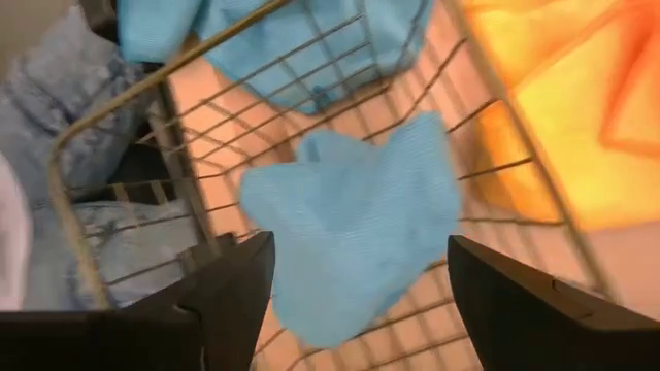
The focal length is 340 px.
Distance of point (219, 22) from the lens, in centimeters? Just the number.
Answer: 26.6
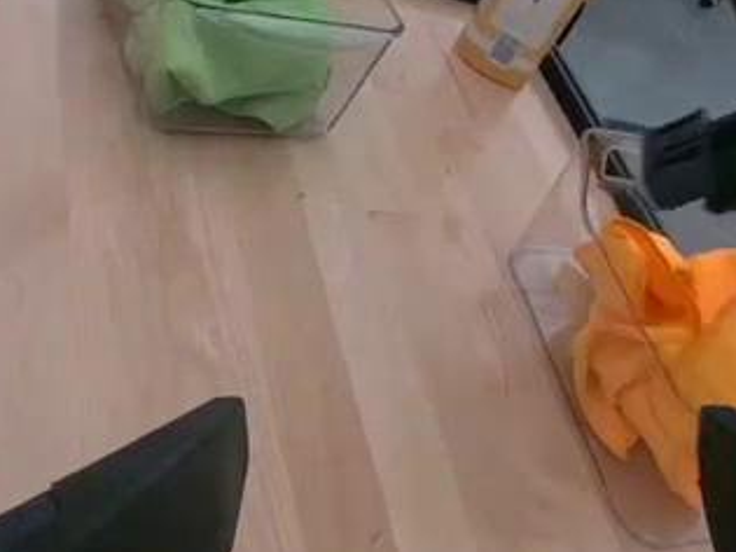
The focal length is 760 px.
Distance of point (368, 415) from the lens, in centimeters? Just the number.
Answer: 40.3
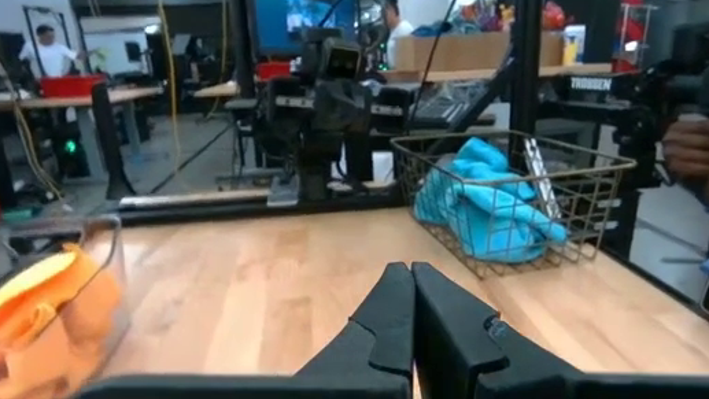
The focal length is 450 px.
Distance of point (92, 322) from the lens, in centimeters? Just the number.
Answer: 36.6
